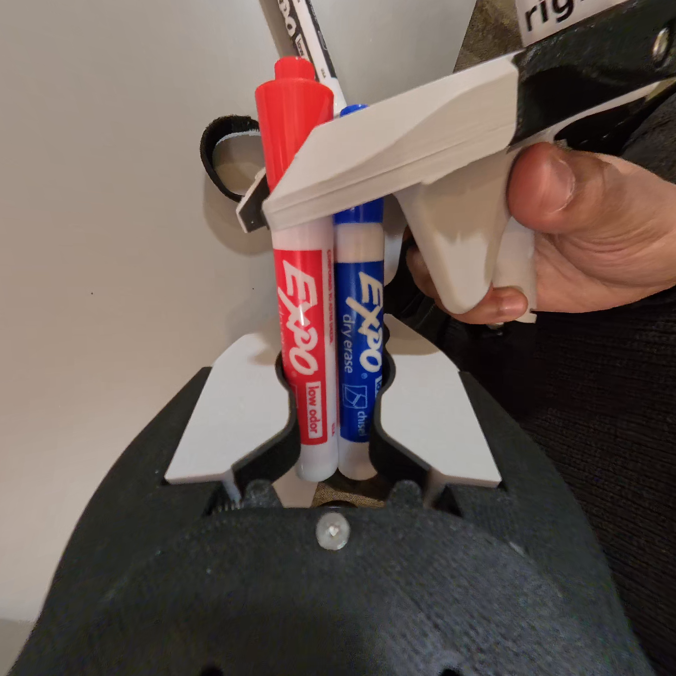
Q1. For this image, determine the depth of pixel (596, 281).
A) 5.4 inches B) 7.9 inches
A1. A) 5.4 inches

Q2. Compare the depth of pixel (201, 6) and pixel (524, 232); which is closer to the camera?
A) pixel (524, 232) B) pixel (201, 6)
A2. A) pixel (524, 232)

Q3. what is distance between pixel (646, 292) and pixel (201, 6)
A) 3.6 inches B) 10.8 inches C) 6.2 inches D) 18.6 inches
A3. B) 10.8 inches

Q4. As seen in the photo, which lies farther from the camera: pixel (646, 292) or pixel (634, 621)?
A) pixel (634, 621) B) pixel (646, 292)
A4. A) pixel (634, 621)

